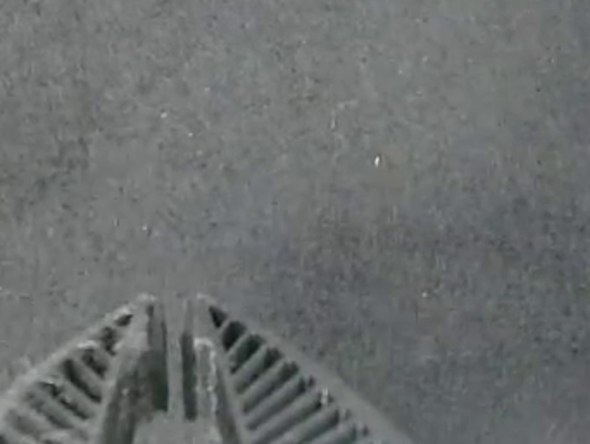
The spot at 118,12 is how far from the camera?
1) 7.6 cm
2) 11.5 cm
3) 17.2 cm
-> 3
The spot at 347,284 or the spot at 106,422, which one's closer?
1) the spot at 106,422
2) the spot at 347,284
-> 1
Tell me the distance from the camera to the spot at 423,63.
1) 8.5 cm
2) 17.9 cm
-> 2
